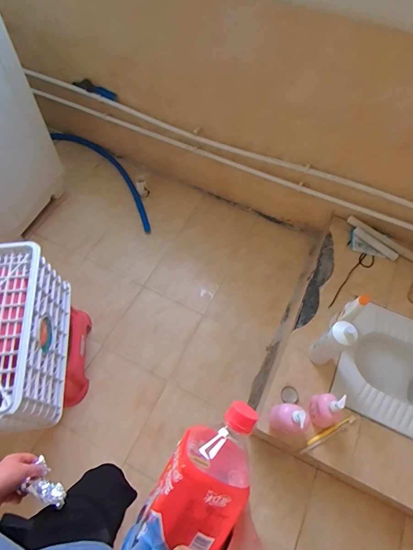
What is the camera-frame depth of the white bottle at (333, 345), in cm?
103.4
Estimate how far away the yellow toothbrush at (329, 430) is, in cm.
102.9
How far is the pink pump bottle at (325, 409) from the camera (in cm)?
98.3
